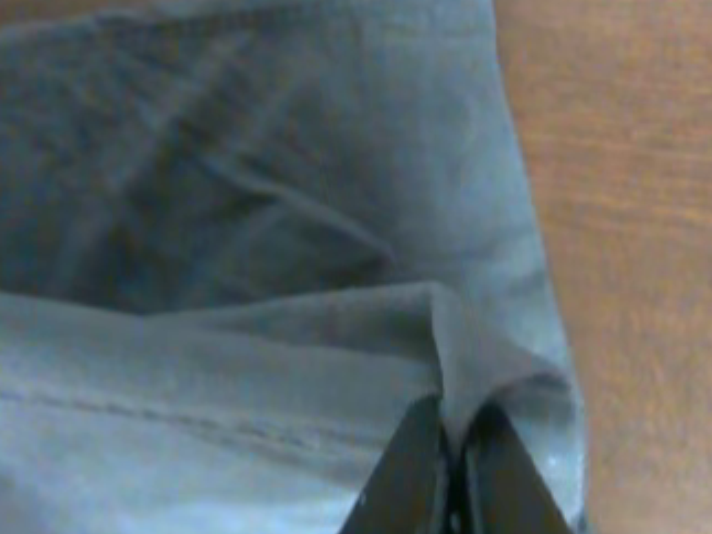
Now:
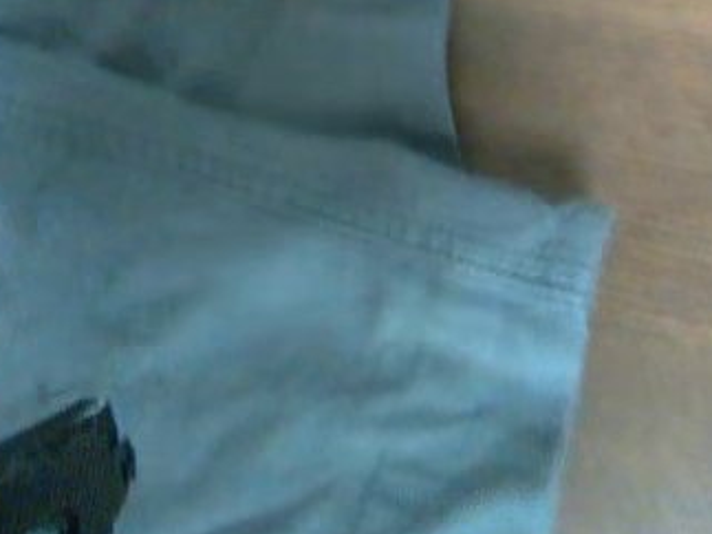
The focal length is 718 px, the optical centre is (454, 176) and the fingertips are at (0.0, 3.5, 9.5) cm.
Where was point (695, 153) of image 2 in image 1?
[703, 80]
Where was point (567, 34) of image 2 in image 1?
out of view
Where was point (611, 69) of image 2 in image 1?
[628, 22]
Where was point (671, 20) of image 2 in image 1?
out of view
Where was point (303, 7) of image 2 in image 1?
[379, 33]
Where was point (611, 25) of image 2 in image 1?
out of view
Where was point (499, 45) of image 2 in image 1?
[539, 12]
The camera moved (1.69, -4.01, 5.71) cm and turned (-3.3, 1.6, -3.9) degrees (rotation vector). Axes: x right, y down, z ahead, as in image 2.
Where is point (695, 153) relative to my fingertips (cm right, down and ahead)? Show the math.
Match in image 1: (703, 80)
Lens distortion: small
With the camera's turn undone = (703, 80) rotated by (3.3, -1.6, 3.9) degrees = (690, 55)
Shift in y = 55 - 153 = -98 px
Pixels from centre = 55 - 176 = -121 px
Depth = (focal length * move down - pixels from centre * move ahead) / shift = (718 * (-4.01) - (-121) * 5.71) / (-98) = (-2879.18 - (-690.91)) / (-98) = -2188.27 / (-98) = 22.3 cm
Right of the camera = (x - centre x) * depth / focal length = (695 - 454) * 22.3 / 718 = 7.5 cm
Down from the camera = (y - centre y) * depth / focal length = (153 - 176) * 22.3 / 718 = -0.7 cm
Offset = (right, down, depth) - fingertips = (7.5, -0.7, 22.3) - (0.0, 3.5, 9.5) = (7.5, -4.2, 12.8) cm
Between the fingers? no
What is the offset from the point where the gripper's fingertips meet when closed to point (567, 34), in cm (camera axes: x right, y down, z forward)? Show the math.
Match in image 1: out of view, so can't triangulate
Depth by eye: about 23.7 cm
Right of the camera = (x - centre x) * depth / focal length = (567 - 454) * 23.7 / 718 = 3.7 cm
Down from the camera = (y - centre y) * depth / focal length = (34 - 176) * 23.7 / 718 = -4.7 cm
Offset = (right, down, depth) - fingertips = (3.7, -4.7, 23.7) - (0.0, 3.5, 9.5) = (3.7, -8.2, 14.2) cm
Between the fingers? no
